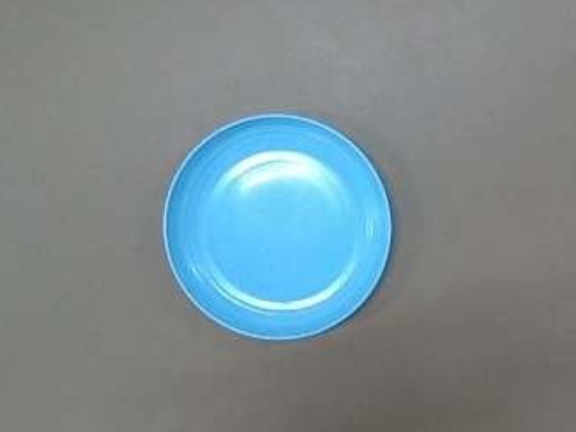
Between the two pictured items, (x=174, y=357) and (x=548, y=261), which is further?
(x=174, y=357)

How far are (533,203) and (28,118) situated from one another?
459mm

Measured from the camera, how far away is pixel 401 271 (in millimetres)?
611

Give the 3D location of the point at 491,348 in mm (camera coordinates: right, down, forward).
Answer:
(187, 123, 606)

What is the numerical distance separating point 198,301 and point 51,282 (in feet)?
0.461

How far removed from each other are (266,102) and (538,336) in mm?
327

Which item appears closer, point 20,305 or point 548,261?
point 548,261

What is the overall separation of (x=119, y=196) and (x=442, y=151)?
293 millimetres

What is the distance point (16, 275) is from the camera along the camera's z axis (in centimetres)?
65.5

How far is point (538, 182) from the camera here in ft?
1.935

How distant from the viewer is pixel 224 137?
60.4 cm

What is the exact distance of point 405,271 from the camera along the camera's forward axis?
611 millimetres

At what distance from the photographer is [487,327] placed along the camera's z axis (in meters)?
0.605

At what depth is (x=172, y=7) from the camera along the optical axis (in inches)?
24.37

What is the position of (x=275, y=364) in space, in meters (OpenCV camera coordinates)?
(-0.010, 0.137, 0.632)

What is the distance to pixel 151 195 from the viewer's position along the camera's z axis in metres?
0.634

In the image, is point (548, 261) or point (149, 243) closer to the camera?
point (548, 261)

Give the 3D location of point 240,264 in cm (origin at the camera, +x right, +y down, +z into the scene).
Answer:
(-4.0, 4.4, 62.0)

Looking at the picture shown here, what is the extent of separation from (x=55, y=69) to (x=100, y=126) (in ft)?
0.210

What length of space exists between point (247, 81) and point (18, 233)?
0.250 m

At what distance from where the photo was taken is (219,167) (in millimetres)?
614
